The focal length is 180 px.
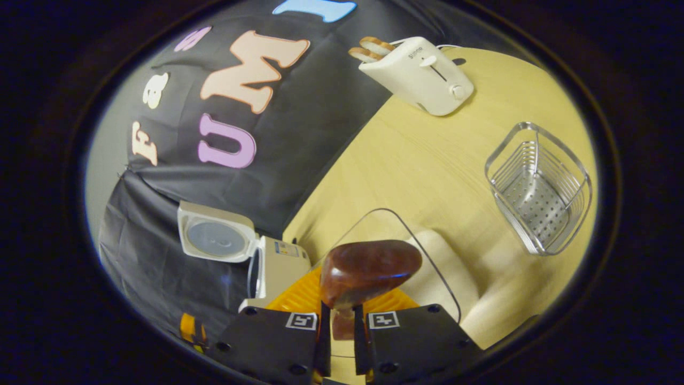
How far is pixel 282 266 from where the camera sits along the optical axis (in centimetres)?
34.5

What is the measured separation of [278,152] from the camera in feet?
2.278

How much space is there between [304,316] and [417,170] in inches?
12.83

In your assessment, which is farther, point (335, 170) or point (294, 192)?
point (294, 192)

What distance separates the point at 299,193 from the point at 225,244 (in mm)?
512

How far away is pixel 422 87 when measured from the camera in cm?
21.9

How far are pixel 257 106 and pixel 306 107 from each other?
0.193 m

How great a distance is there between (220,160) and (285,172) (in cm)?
34.8

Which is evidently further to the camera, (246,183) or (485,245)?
(246,183)

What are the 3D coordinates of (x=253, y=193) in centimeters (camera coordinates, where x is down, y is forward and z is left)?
(-1.9, 81.0, 46.3)

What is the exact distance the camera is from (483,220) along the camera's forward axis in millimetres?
174

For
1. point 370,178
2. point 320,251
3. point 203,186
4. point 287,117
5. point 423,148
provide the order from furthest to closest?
1. point 203,186
2. point 287,117
3. point 320,251
4. point 370,178
5. point 423,148

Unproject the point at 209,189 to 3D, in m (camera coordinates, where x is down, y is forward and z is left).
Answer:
(-0.043, 0.722, 0.714)

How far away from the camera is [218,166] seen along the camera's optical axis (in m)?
0.693

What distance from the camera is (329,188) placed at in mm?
617

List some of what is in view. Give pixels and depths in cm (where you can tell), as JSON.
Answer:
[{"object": "clear chopstick holder", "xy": [539, 198]}, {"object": "white toaster", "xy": [422, 72]}, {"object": "wooden table", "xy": [406, 161], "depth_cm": 34.9}, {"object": "cooker", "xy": [278, 267], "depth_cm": 33.3}, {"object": "clear container", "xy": [427, 251]}, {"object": "wooden spoon", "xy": [368, 270], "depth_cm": 6.2}]

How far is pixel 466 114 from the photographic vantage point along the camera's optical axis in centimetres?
23.8

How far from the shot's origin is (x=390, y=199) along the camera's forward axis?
1.148 feet
